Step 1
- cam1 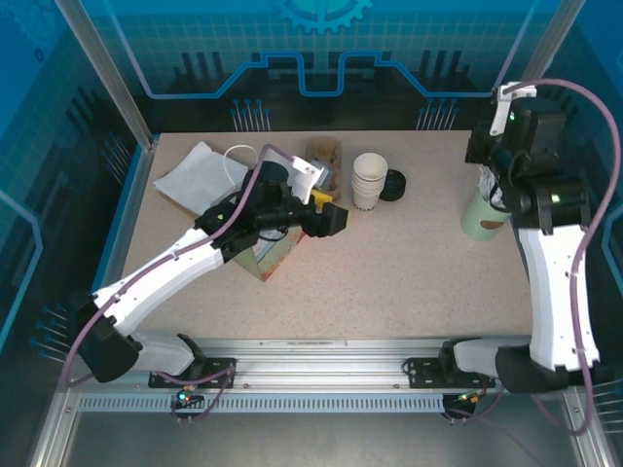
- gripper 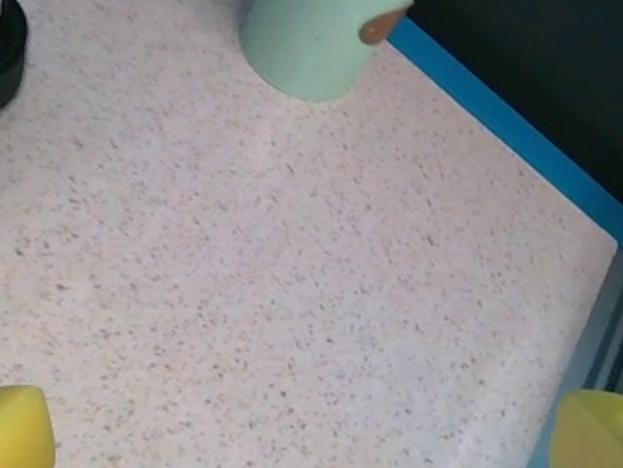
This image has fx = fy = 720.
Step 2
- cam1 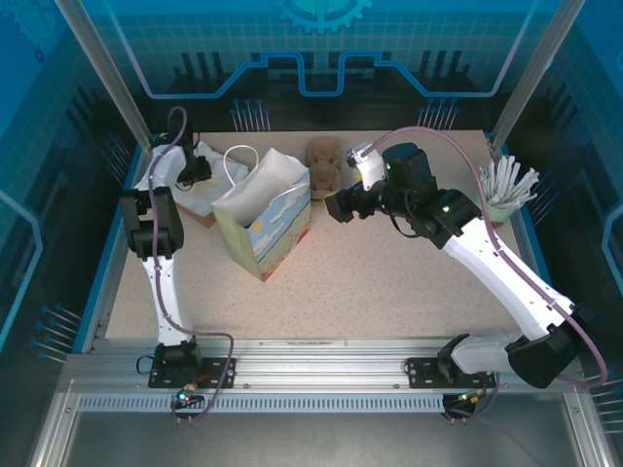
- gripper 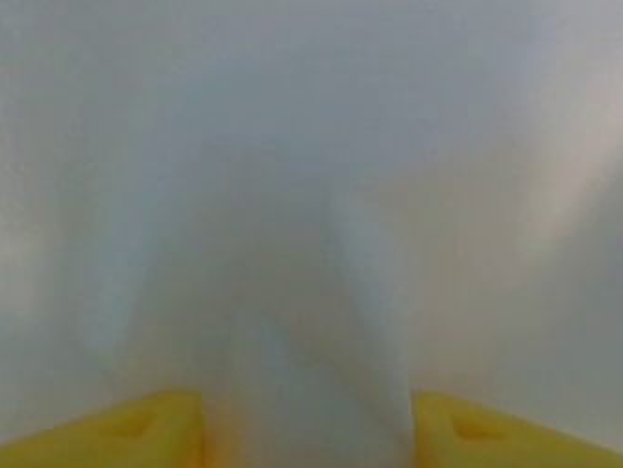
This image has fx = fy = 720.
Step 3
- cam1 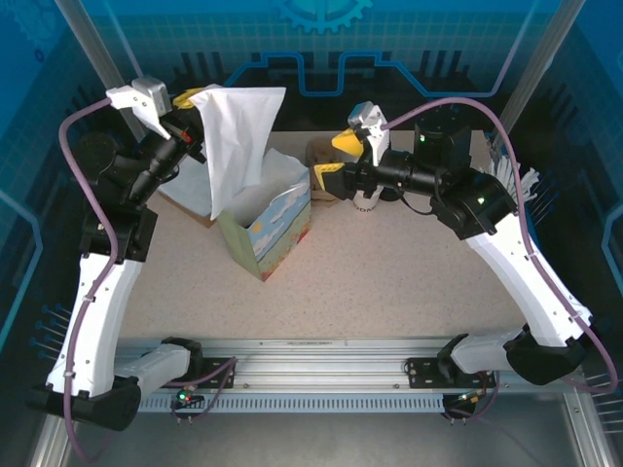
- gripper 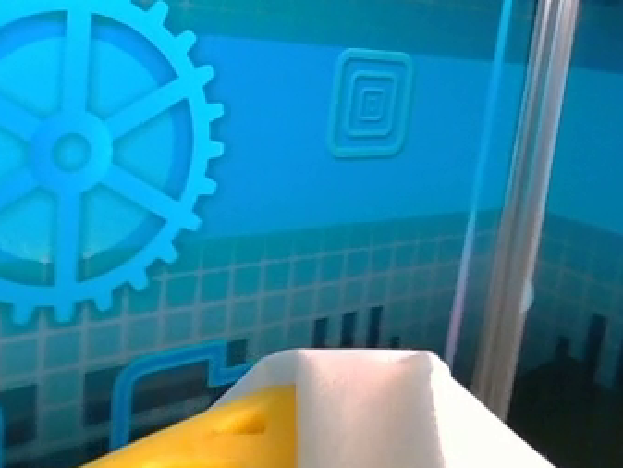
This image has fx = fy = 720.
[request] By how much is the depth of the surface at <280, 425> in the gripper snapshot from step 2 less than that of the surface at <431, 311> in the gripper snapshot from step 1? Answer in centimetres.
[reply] 42.3 cm
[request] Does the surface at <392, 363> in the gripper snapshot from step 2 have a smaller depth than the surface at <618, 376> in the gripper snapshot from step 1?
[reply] Yes
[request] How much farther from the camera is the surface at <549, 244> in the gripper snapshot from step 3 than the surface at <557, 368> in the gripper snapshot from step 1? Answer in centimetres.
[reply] 40.8 cm
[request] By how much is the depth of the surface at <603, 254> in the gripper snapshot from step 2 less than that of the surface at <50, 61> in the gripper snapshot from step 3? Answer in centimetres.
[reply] 44.6 cm
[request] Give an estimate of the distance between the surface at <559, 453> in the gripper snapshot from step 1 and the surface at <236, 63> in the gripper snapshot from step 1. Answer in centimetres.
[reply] 50.0 cm
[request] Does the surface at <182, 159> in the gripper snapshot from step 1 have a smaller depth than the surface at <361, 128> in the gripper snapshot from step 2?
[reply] No
